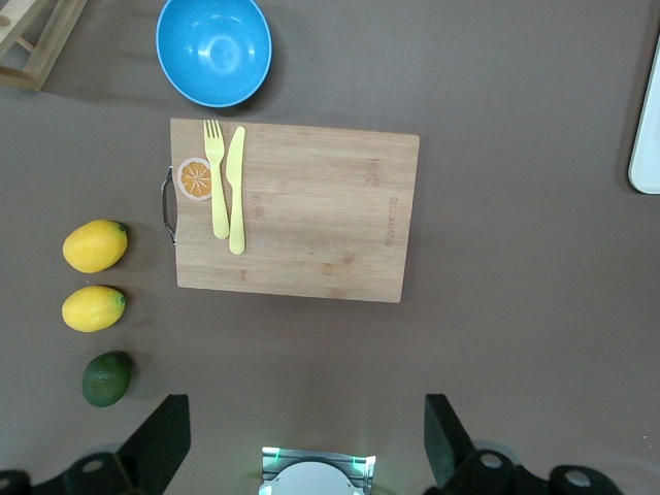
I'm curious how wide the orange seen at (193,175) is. Around 4.5 cm
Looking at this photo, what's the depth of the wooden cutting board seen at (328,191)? Around 54.4 cm
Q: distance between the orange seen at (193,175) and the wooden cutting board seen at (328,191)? Around 18.2 cm
